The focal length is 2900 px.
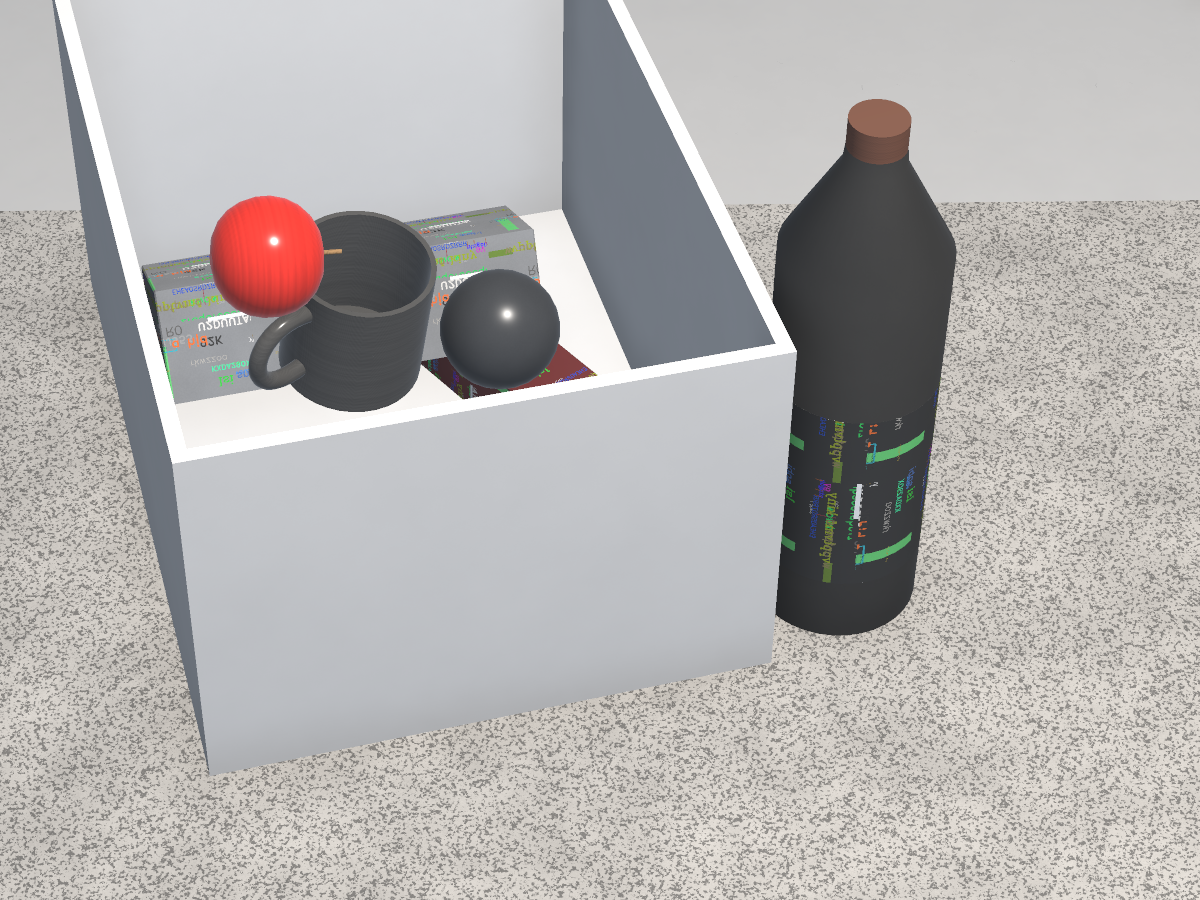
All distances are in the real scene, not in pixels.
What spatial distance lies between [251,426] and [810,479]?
35.6 centimetres

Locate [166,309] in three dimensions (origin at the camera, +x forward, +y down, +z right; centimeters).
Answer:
(160.6, -7.8, -24.0)

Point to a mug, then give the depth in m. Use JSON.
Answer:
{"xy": [351, 342], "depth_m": 1.539}

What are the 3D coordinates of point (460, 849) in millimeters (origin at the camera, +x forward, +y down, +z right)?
(1442, 199, -69)

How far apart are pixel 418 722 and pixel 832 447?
0.837 ft

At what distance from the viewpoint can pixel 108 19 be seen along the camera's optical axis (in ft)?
5.307

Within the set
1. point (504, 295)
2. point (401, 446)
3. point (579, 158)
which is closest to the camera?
point (401, 446)

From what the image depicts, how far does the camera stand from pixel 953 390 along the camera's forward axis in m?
1.693

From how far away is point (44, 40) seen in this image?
9.923 ft

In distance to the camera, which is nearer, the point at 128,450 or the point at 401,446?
the point at 401,446

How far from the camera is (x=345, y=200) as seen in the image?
1.751 m

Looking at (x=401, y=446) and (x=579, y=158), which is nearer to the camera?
(x=401, y=446)

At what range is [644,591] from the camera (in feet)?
4.817

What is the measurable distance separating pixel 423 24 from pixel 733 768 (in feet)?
1.590

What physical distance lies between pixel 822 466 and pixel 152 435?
0.335 metres

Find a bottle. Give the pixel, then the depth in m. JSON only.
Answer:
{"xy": [861, 377], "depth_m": 1.421}

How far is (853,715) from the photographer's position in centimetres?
151.0

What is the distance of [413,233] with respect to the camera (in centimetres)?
157.0

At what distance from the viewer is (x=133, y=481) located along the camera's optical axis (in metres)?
1.628
